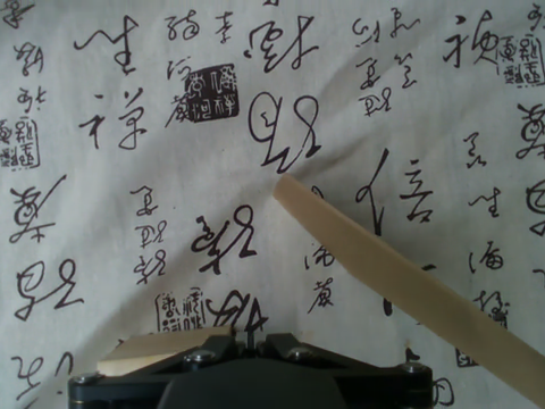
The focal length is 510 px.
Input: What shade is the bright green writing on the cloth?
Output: It isn't green; it's black or dark.
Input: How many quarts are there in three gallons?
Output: 12 quarts
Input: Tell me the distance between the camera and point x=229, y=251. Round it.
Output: 30 centimeters
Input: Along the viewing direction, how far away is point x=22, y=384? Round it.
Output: 29 centimeters
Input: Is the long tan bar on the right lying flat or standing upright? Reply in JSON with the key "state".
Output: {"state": "lying flat"}
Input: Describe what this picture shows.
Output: A black gripper at the bottom edge is above a pale surface covered in dark calligraphy and square seal marks, with a long tan bar lying across the right side and another tan piece at the lower left.
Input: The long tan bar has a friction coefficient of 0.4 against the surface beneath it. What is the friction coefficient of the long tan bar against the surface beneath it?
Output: 0.4
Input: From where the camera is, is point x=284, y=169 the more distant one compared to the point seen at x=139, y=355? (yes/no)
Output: Yes
